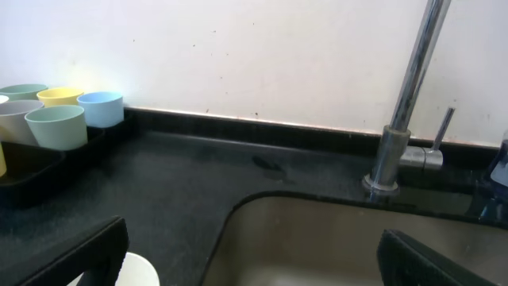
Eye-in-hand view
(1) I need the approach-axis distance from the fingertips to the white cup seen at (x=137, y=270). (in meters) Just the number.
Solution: 0.090
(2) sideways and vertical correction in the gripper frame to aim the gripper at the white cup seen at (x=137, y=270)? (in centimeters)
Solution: 11.6 to the left, 15.5 down
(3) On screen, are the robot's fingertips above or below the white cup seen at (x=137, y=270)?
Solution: above
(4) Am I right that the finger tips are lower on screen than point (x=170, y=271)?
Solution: no
